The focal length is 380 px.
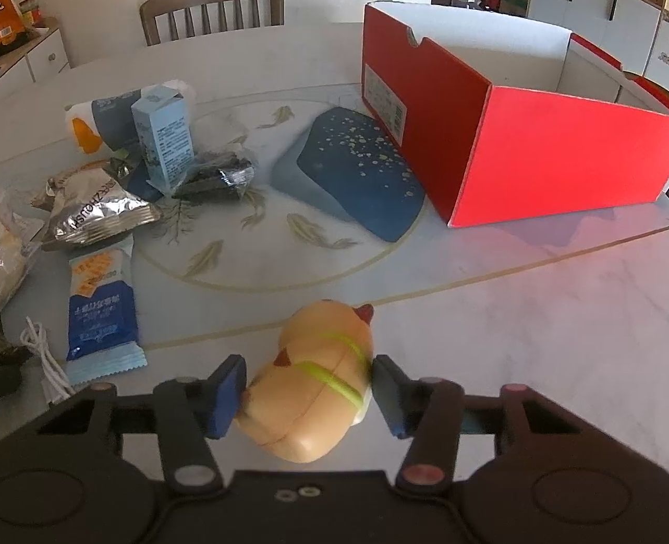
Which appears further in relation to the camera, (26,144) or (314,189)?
(26,144)

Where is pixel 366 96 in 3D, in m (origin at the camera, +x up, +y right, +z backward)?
(0.178, 0.035, -0.366)

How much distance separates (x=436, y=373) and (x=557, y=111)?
16.9 cm

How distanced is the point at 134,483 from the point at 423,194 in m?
0.27

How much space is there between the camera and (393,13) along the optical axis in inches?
12.29

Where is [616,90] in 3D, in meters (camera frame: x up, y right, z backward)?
(0.201, 0.320, -0.314)

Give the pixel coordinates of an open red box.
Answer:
(528, 136)

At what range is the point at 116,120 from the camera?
25.7 cm

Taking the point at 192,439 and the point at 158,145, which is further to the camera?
the point at 158,145

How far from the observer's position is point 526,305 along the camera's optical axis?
22.2cm

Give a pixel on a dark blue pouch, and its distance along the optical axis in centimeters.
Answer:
(356, 177), 29.4 centimeters

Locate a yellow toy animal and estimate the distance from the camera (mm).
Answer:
(314,381), 125 mm

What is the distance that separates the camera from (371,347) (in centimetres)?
14.8

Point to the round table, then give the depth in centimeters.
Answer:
(554,308), 22.0 centimeters

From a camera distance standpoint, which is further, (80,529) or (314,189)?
(314,189)

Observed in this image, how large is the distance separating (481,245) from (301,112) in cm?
22.1

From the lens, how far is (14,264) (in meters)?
0.19

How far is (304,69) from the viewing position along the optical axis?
1.440ft

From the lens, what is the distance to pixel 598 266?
0.24 m

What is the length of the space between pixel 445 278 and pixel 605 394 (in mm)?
127

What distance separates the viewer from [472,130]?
20.4 centimetres
